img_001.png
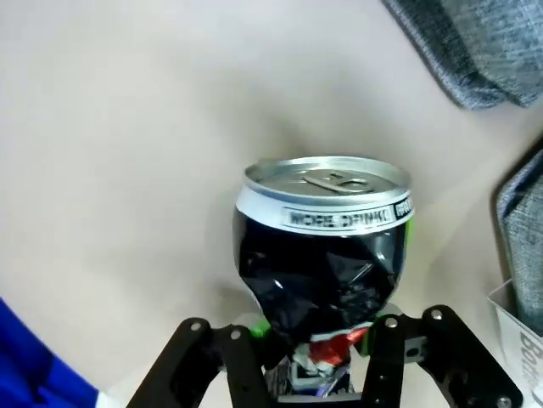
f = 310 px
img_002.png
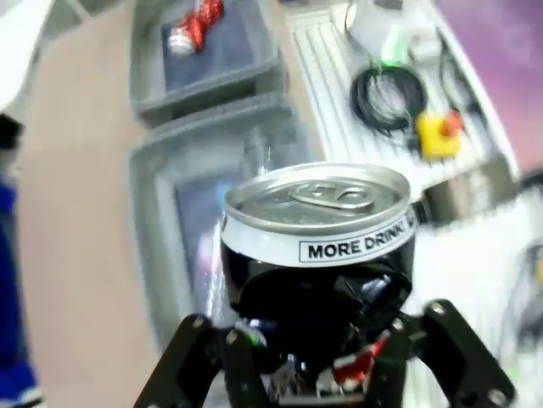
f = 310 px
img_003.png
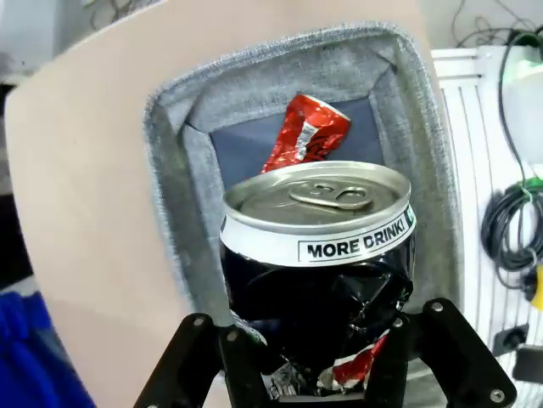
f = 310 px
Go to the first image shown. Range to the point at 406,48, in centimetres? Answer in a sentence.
That's 11.1 centimetres.
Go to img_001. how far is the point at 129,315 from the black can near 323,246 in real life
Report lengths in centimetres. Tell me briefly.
About 15.7 centimetres.
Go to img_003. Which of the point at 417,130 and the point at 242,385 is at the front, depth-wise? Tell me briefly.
The point at 242,385, by the look of it.
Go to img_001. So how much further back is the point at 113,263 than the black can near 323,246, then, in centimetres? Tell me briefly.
7.8 centimetres behind.
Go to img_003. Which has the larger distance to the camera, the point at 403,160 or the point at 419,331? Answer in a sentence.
The farther one is the point at 403,160.
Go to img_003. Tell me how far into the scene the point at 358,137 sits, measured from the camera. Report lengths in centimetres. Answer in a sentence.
I'd estimate 27.0 centimetres.
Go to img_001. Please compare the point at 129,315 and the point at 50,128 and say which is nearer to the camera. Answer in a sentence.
The point at 50,128 is closer to the camera.
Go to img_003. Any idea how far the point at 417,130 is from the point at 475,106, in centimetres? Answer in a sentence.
The distance is about 24.0 centimetres.
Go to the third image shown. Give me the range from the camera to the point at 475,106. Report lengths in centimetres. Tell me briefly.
Maybe 36.4 centimetres.
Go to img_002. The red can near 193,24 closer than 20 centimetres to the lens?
no
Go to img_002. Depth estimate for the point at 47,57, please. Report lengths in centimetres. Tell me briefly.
About 55.4 centimetres from the camera.
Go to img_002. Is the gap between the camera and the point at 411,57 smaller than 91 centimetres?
yes
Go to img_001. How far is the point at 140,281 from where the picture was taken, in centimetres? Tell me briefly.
Somewhere near 16.7 centimetres.
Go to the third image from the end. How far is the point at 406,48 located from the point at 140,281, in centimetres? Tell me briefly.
About 18.5 centimetres.
